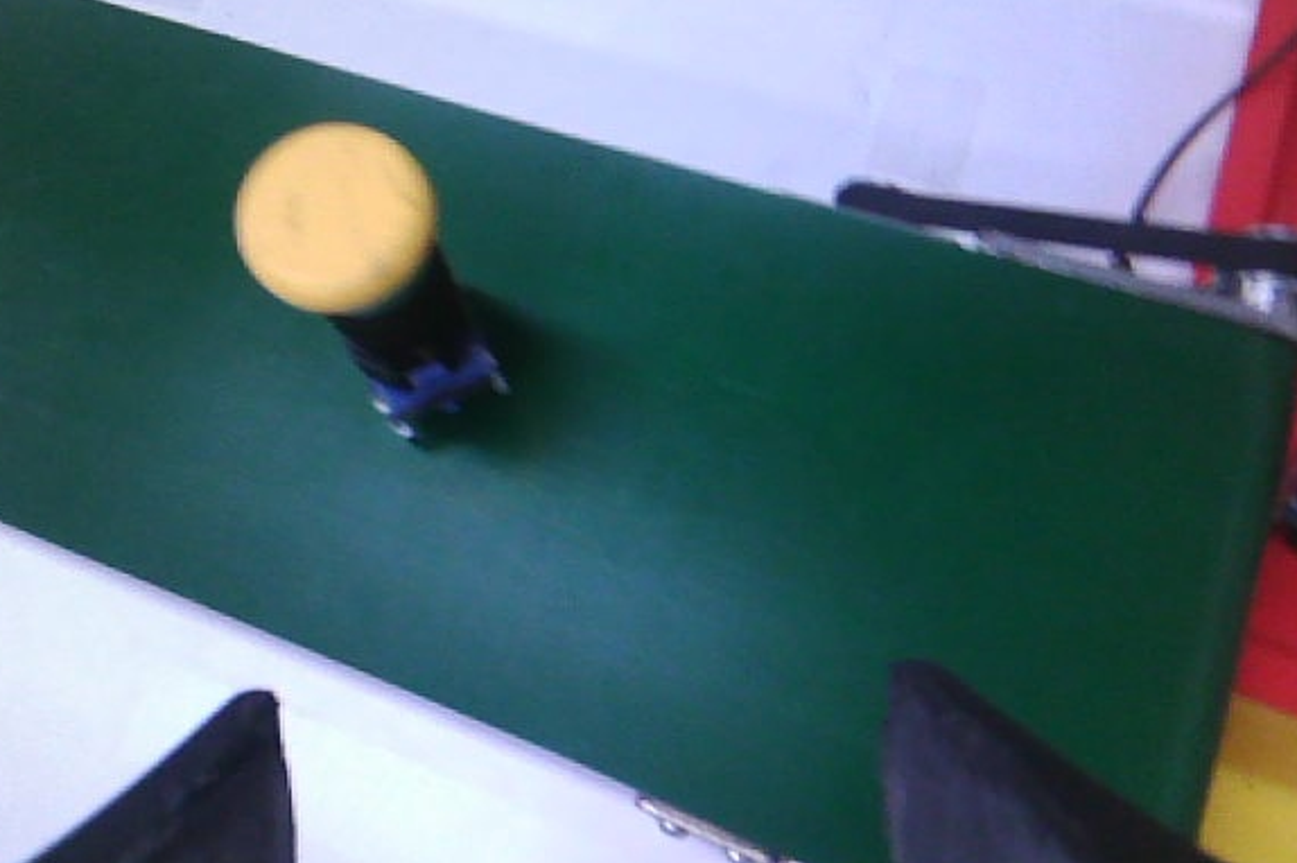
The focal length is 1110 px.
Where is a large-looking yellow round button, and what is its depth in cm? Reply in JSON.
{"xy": [337, 208], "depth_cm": 19.7}
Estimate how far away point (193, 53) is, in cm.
31.6
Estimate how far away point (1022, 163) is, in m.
0.35
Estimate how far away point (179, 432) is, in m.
0.28
